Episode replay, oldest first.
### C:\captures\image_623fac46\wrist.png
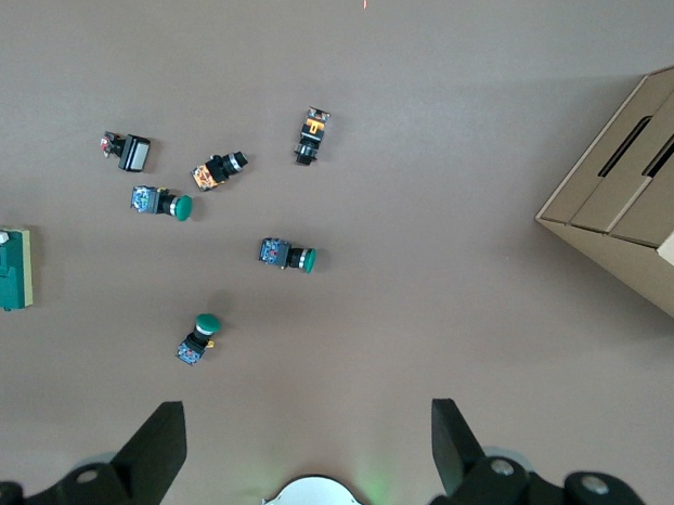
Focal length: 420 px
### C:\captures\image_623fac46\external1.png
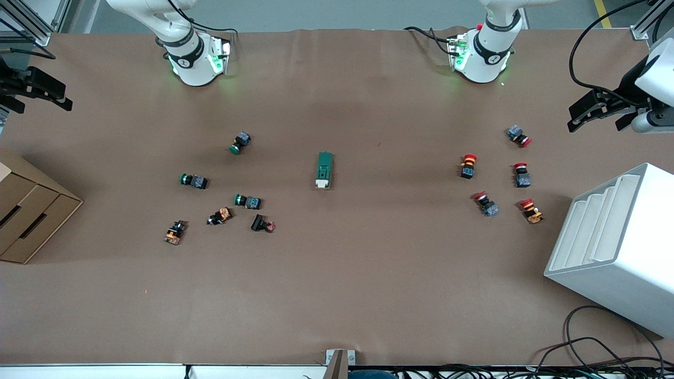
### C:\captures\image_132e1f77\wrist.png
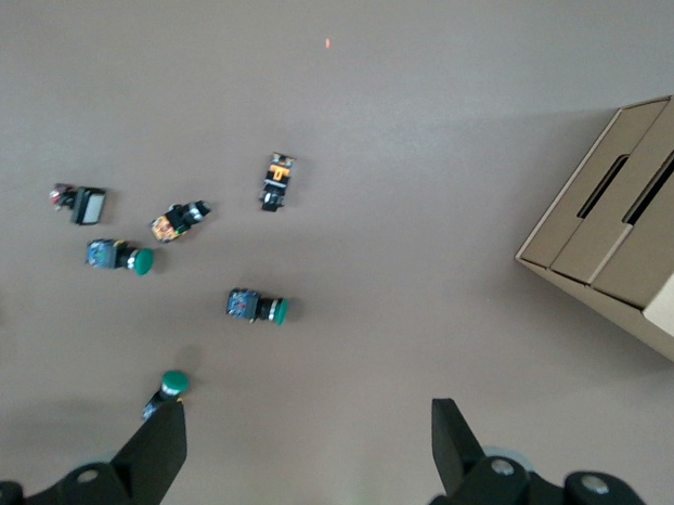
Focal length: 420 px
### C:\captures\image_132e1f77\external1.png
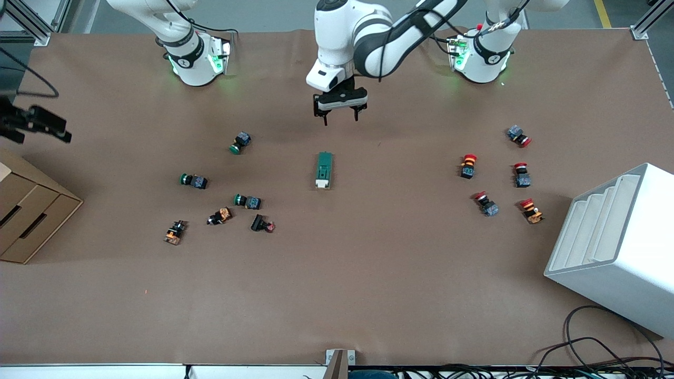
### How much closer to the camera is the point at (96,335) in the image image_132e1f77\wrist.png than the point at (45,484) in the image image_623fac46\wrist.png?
122 mm.

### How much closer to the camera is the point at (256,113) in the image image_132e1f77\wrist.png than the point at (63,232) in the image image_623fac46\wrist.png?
86 mm.

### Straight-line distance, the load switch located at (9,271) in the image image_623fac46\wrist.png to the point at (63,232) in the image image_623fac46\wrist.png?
91 mm.

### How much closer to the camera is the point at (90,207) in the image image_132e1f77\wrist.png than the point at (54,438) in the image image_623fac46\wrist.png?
161 mm.

